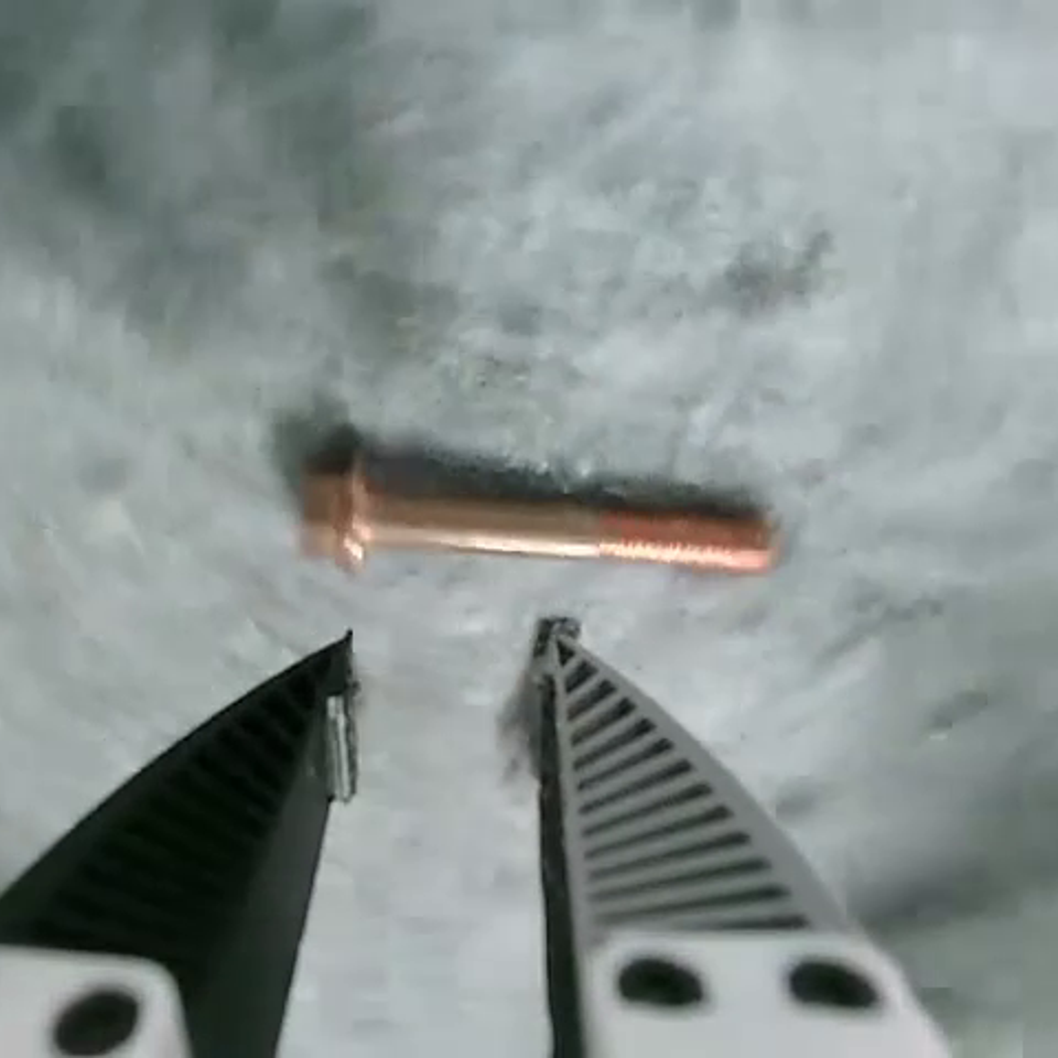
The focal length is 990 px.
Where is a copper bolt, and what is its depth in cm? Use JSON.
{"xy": [351, 519], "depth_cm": 15.9}
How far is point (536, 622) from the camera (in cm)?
17.3
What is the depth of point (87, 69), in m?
0.132
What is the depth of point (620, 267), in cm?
13.9
